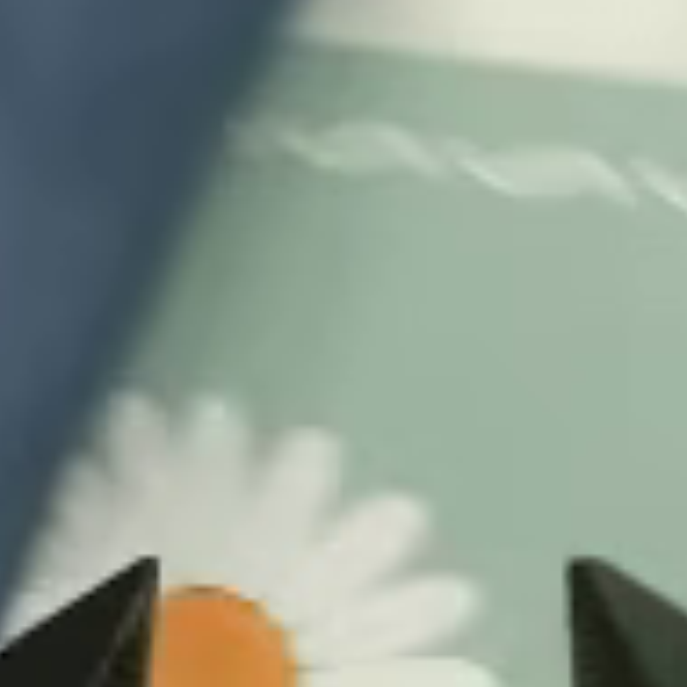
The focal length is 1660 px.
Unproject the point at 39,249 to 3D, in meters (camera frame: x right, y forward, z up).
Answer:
(-0.059, 0.320, 0.018)

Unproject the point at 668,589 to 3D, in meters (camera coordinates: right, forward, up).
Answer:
(0.062, 0.320, -0.047)

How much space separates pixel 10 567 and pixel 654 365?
0.464 ft

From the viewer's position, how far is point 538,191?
1.004 ft

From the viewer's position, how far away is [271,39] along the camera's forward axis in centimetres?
30.7

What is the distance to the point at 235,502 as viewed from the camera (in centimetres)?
35.0

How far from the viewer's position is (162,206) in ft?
1.031

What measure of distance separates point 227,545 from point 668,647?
0.196 meters

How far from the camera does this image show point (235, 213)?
0.330 meters

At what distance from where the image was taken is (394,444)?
33.2cm

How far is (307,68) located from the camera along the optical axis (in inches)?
12.41

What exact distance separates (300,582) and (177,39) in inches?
4.68

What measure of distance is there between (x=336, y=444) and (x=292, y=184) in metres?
0.054

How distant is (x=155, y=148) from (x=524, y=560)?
0.355ft

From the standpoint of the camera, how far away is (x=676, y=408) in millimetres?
308

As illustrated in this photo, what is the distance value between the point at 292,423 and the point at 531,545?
5.4 centimetres

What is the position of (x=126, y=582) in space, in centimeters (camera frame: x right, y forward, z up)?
(-2.4, 18.4, -2.6)

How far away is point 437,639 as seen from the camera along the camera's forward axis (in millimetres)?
343
